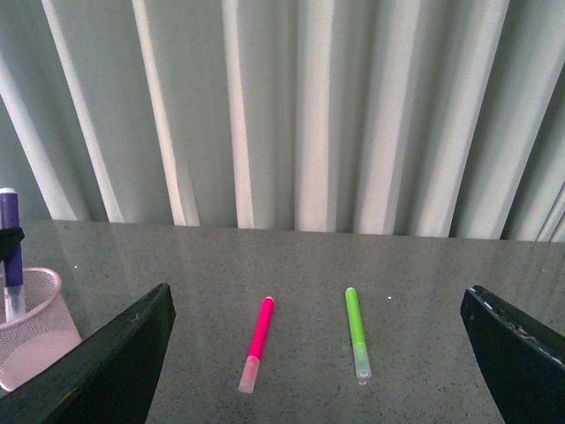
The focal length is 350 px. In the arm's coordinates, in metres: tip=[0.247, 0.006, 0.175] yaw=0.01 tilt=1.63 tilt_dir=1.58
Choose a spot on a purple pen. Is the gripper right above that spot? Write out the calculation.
Purple pen: at (14, 299)
Going straight down, the gripper lands: below the image
Error right in the image ~ -0.281 m
Error up in the image ~ 0.191 m
Image right, in the arm's axes = (cos(yaw), sin(yaw)) = (cos(0.01), sin(0.01)) = (1.000, 0.010)
Image up, in the arm's axes = (-sin(yaw), cos(yaw)) = (-0.010, 1.000)
Move = error right * image right + error up * image up = -0.281 * (1.000, 0.010) + 0.191 * (-0.010, 1.000) = (-0.283, 0.188) m
Target = tip + move = (0.247, 0.006) + (-0.283, 0.188) = (-0.036, 0.194) m
Distance to move = sqrt((-0.283)**2 + 0.188**2) = 0.340 m
Lined up (within 0.02 m)? 0.340 >= 0.02, so no
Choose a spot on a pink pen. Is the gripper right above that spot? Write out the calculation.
Pink pen: at (263, 321)
Going straight down, the gripper lands: below the image
Error right in the image ~ -0.040 m
Error up in the image ~ 0.250 m
Image right, in the arm's axes = (cos(yaw), sin(yaw)) = (cos(0.01), sin(0.01)) = (1.000, 0.010)
Image up, in the arm's axes = (-sin(yaw), cos(yaw)) = (-0.010, 1.000)
Move = error right * image right + error up * image up = -0.040 * (1.000, 0.010) + 0.250 * (-0.010, 1.000) = (-0.043, 0.250) m
Target = tip + move = (0.247, 0.006) + (-0.043, 0.250) = (0.204, 0.256) m
Distance to move = sqrt((-0.043)**2 + 0.250**2) = 0.254 m
Lined up (within 0.02 m)? 0.254 >= 0.02, so no
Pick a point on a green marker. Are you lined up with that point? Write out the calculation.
Green marker: at (356, 324)
Going straight down, the gripper lands: below the image
Error right in the image ~ 0.073 m
Error up in the image ~ 0.246 m
Image right, in the arm's axes = (cos(yaw), sin(yaw)) = (cos(0.01), sin(0.01)) = (1.000, 0.010)
Image up, in the arm's axes = (-sin(yaw), cos(yaw)) = (-0.010, 1.000)
Move = error right * image right + error up * image up = 0.073 * (1.000, 0.010) + 0.246 * (-0.010, 1.000) = (0.071, 0.247) m
Target = tip + move = (0.247, 0.006) + (0.071, 0.247) = (0.318, 0.253) m
Distance to move = sqrt(0.071**2 + 0.247**2) = 0.257 m
Lined up (within 0.02 m)? 0.257 >= 0.02, so no
